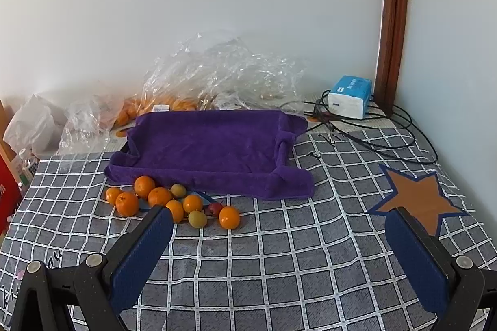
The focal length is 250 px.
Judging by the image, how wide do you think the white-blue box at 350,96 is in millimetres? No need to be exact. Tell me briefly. roughly 95 mm
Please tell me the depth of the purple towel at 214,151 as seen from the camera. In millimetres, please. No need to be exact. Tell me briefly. About 482 mm from the camera.
